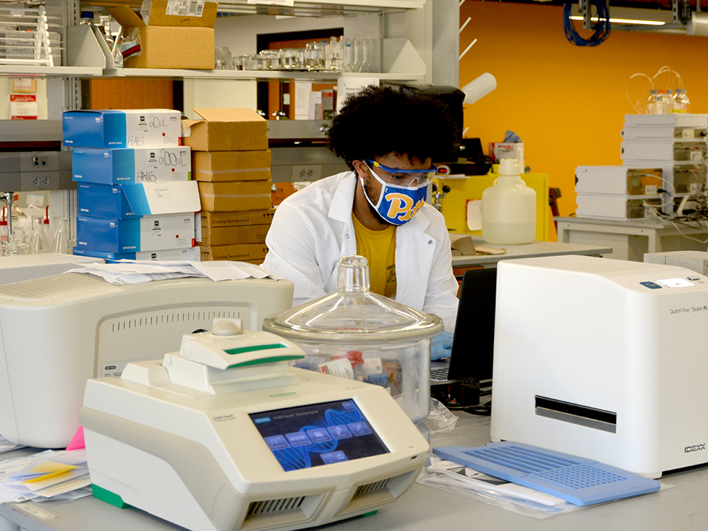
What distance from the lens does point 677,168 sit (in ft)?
18.0

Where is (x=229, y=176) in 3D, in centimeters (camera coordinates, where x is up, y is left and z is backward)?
(35, 49, -381)

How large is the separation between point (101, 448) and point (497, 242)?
11.2ft

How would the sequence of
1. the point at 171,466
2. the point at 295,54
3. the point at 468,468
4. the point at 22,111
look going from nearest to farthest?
1. the point at 171,466
2. the point at 468,468
3. the point at 295,54
4. the point at 22,111

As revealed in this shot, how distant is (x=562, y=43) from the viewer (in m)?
8.79

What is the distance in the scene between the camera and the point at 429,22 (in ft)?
16.1

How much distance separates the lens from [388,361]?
1.48 meters

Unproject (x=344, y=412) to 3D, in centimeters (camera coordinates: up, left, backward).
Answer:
(-19, 1, -123)

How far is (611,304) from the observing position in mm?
1421

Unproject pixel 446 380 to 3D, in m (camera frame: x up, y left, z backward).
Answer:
(-0.23, -0.19, -1.93)

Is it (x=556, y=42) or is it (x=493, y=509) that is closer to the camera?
(x=493, y=509)

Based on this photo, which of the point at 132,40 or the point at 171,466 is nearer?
the point at 171,466

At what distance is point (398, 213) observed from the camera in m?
2.47

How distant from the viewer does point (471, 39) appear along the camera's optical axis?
820 centimetres

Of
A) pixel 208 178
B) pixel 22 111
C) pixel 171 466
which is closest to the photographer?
pixel 171 466

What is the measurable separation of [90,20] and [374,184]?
211 centimetres

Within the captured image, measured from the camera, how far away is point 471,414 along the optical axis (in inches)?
71.4

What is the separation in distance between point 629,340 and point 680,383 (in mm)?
110

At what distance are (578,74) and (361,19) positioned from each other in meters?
4.40

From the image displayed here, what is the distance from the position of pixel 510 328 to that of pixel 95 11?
325cm

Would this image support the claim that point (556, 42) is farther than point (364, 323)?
Yes

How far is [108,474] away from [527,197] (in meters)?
3.41

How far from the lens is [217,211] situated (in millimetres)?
3798
